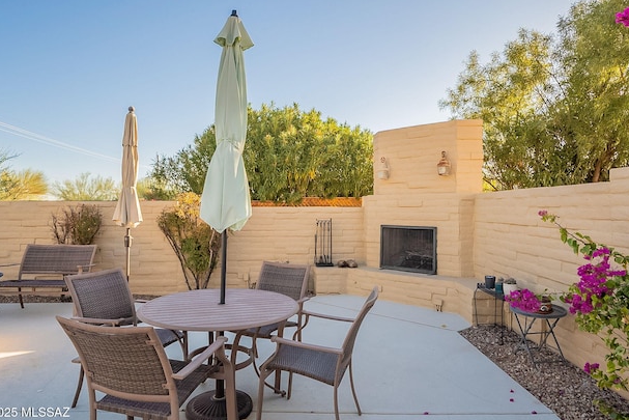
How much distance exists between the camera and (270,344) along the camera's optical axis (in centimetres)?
377

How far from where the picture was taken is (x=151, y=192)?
12.4 meters

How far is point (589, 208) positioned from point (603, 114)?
699 centimetres

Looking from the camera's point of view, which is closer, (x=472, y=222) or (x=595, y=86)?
(x=472, y=222)

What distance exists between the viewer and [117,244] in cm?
633

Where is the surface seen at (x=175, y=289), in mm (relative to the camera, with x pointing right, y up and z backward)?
(-2504, -1436, -6384)

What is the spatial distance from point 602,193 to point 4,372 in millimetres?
5348

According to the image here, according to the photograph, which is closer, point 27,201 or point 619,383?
point 619,383

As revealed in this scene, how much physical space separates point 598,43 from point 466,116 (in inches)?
151

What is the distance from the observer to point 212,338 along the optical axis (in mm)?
2665

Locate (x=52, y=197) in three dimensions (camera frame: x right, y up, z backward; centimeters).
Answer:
(-901, 43, -1214)

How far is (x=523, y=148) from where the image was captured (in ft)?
31.8

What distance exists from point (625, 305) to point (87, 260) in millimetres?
6340

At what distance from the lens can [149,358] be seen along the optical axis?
1.65 meters

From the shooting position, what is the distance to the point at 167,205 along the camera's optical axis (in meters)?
6.37

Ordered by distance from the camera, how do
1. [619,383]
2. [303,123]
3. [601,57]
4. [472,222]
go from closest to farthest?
[619,383]
[472,222]
[601,57]
[303,123]

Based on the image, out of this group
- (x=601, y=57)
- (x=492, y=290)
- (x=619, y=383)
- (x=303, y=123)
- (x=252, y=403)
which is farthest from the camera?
(x=303, y=123)

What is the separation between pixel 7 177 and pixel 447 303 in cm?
1203

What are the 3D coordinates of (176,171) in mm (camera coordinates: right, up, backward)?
(-4714, 1312, -12118)

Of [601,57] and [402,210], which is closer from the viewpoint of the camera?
[402,210]

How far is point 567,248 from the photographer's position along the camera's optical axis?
3378mm

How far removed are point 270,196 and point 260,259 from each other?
458 cm

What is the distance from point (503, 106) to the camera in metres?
10.7
